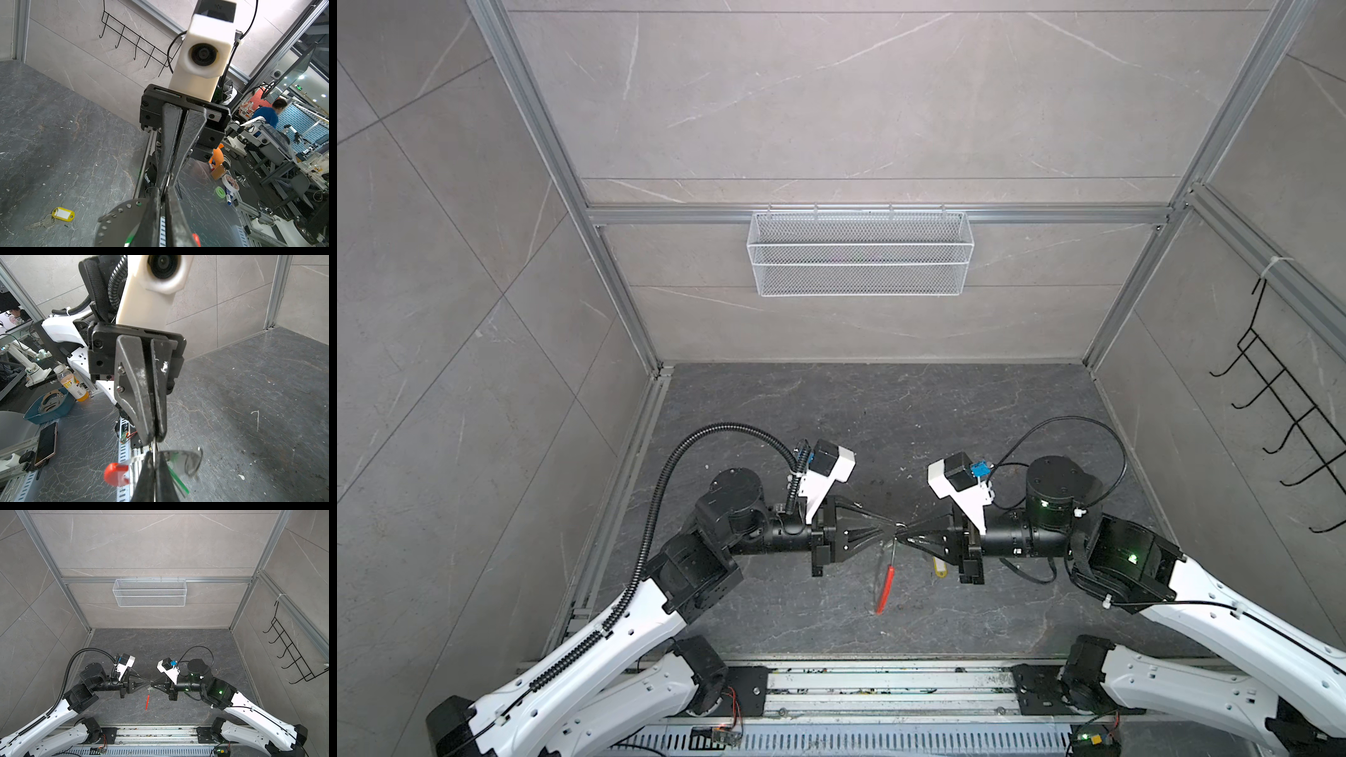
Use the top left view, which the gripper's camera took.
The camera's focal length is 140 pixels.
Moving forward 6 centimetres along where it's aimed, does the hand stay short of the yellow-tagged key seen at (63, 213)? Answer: Yes
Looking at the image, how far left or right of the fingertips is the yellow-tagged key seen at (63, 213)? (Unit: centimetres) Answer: 23.3 centimetres left
